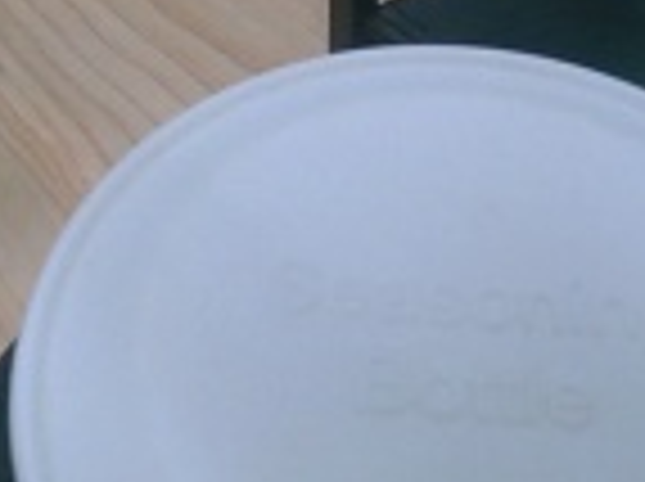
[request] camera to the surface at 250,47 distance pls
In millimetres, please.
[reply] 275
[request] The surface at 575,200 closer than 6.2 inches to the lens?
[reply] Yes
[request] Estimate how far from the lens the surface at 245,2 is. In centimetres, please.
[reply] 28.7
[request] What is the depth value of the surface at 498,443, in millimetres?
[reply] 65
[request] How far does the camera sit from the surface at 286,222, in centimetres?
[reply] 7.7
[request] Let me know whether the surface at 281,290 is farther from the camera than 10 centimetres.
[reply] No
